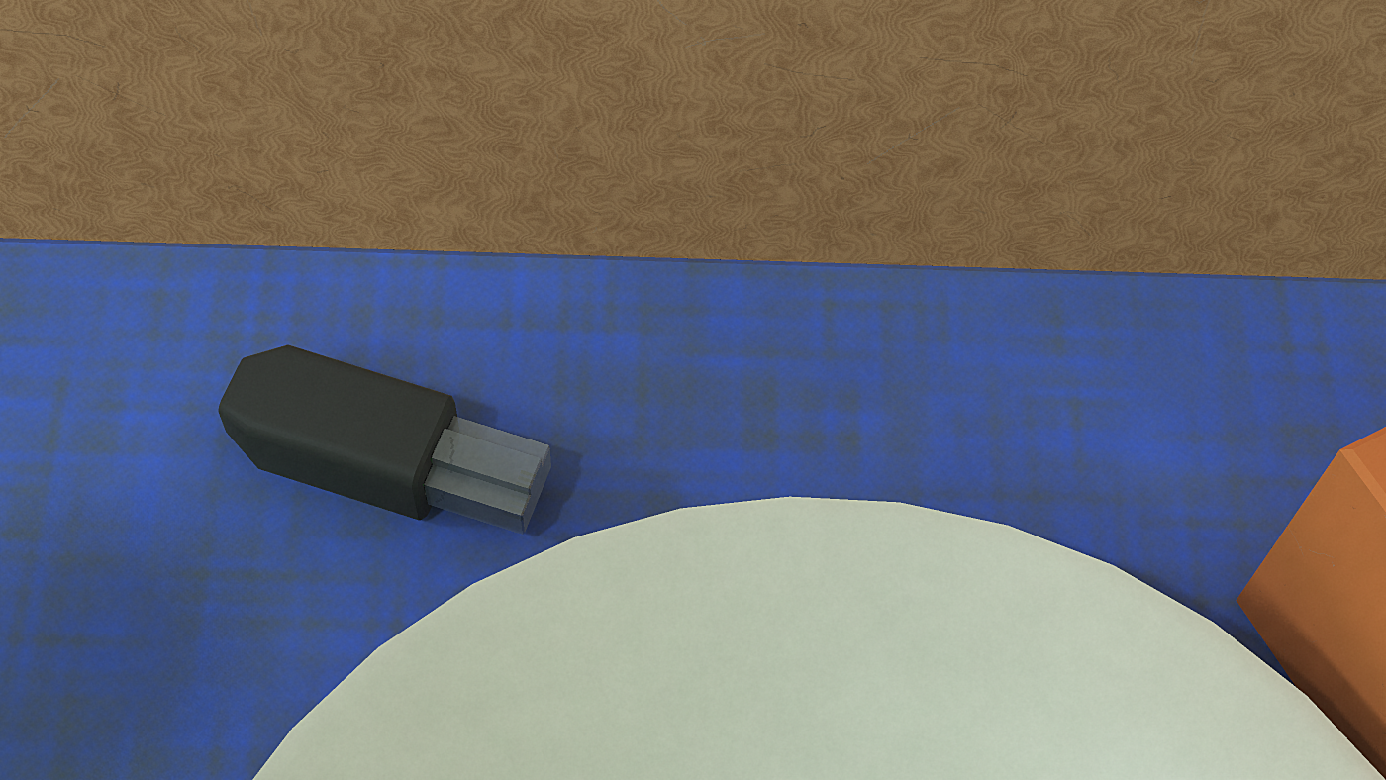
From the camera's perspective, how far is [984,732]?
27.6 cm

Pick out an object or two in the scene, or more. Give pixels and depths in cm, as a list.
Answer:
- plug (378, 439): 28.9 cm

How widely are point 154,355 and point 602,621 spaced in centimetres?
8.6

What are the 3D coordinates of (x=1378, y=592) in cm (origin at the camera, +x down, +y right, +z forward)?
(2.5, 8.6, 25.8)

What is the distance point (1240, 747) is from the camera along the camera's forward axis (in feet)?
0.876

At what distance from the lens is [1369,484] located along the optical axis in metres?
0.250

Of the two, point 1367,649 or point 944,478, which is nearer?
point 1367,649

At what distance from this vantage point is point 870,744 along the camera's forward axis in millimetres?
277

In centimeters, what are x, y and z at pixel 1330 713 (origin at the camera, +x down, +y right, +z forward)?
(4.5, 8.8, 28.4)

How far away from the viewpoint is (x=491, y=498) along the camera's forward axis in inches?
11.39

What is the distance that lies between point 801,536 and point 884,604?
14 millimetres

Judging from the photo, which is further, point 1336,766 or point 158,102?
point 158,102

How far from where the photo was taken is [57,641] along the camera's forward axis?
0.289 meters

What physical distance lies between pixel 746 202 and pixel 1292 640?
61.9 cm

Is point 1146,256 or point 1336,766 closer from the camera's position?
point 1336,766

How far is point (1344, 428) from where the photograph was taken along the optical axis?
0.310 meters

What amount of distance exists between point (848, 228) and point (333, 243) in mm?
232

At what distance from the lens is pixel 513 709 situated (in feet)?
0.885
